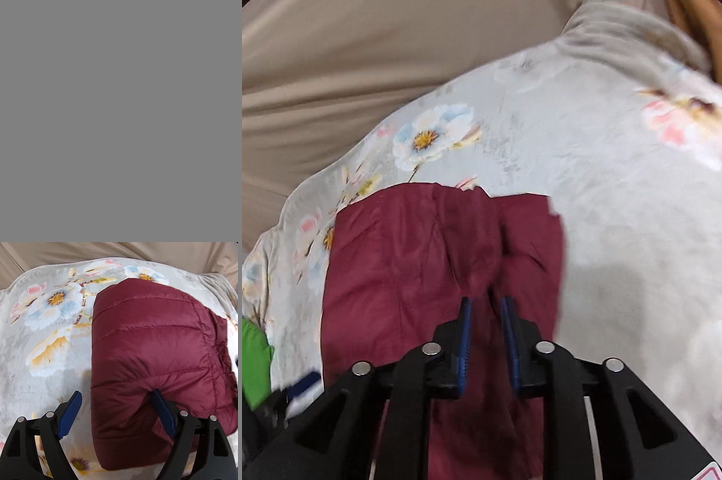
Distance, the floral blanket at pixel (24, 352) to the point at (67, 372)?
A) 0.078 meters B) 0.304 meters C) 0.154 meters D) 0.600 meters
C
How distant is the point at (83, 337) from the point at (58, 328)?
A) 0.041 meters B) 0.176 meters C) 0.085 meters
C
What's the z-distance of the floral blanket at pixel (24, 352) from the camera?
A) 1.558 meters B) 0.419 meters C) 0.808 meters D) 0.218 meters
D
Could you estimate how far the point at (67, 372) is from the camera?
A) 0.200 meters B) 0.404 meters
A
If I'm looking through this camera, how far away is the point at (83, 337)?
A) 0.510 meters B) 0.234 meters
B
distance camera the point at (128, 424)
A) 0.160 meters B) 0.103 meters C) 0.249 meters
B
I need to know which of the point at (99, 378) and the point at (58, 328) is farther from the camera.
A) the point at (99, 378) B) the point at (58, 328)
B
Depth of the point at (126, 408) from the viewer?
A) 0.211 meters B) 0.412 meters C) 0.108 meters D) 0.055 meters
C
